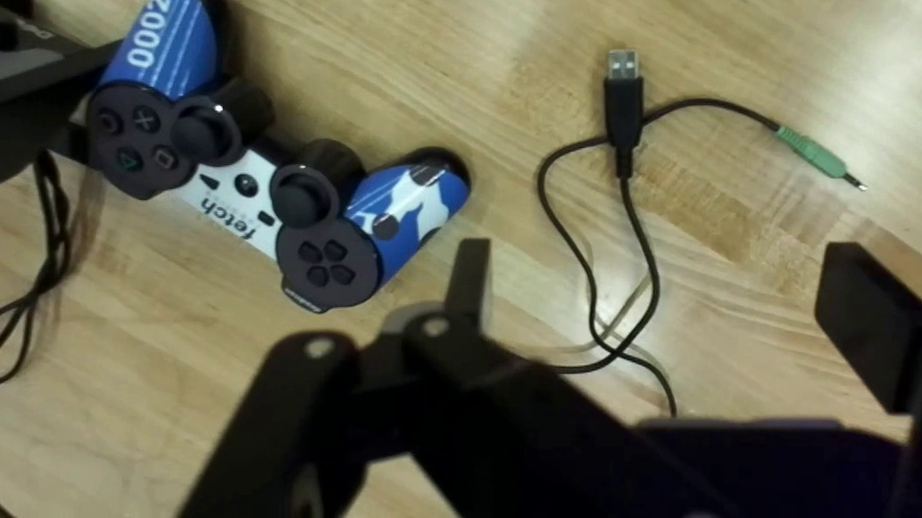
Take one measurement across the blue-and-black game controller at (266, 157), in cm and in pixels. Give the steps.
Physical size ≈ 14.1 cm
Opposite edges: (117, 52), (410, 258)
Size in the image = √((410 - 117)² + (258 - 52)²) = 358 px
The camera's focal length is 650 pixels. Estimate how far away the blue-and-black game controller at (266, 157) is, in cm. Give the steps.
Depth = focal length · physical size / size in the image = 650 · 14.1 / 358 = 25.6 cm
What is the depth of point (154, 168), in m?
0.269
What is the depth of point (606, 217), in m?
0.310
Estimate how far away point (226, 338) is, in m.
0.349
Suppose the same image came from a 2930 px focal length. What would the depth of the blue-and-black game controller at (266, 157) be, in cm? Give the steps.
Depth = focal length · physical size / size in the image = 2930 · 14.1 / 358 = 115.4 cm
